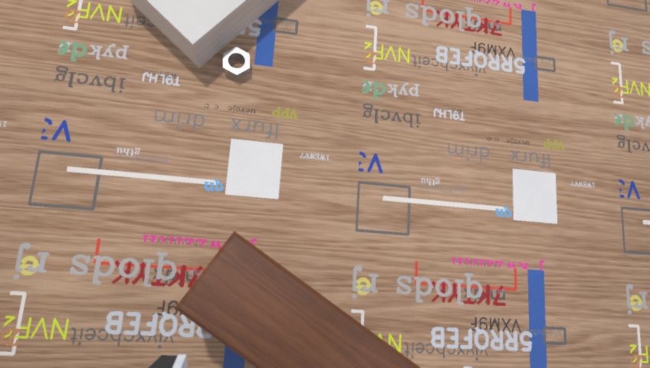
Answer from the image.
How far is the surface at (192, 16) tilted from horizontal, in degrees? 0 deg.
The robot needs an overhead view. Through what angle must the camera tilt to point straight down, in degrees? 14 deg.
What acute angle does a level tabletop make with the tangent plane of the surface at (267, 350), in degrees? 0 deg.
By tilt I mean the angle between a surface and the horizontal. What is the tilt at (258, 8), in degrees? 90 deg.
